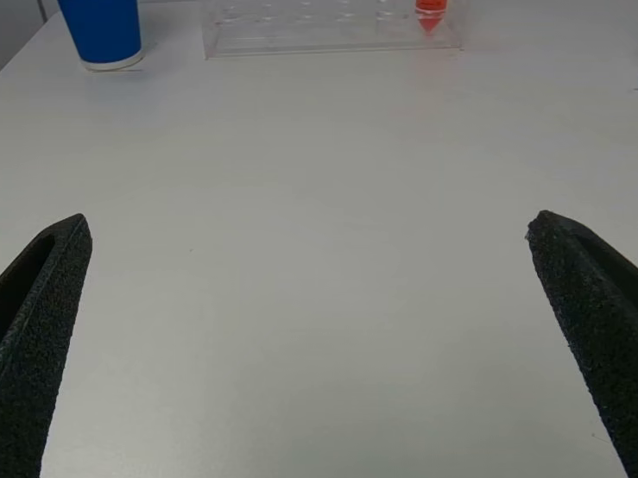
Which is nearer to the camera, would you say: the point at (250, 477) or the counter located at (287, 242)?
The point at (250, 477).
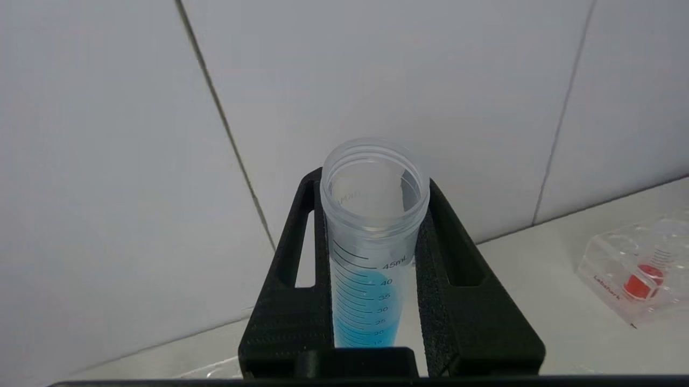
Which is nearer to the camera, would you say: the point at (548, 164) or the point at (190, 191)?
The point at (190, 191).
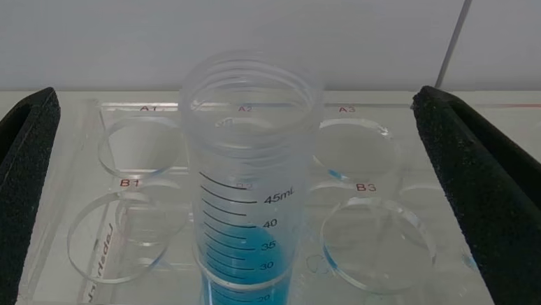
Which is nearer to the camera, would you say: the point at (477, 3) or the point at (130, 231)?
The point at (130, 231).
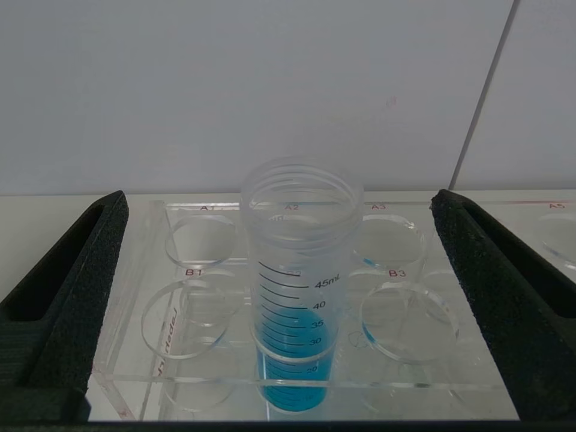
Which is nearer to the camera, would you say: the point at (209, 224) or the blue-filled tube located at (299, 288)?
The blue-filled tube located at (299, 288).
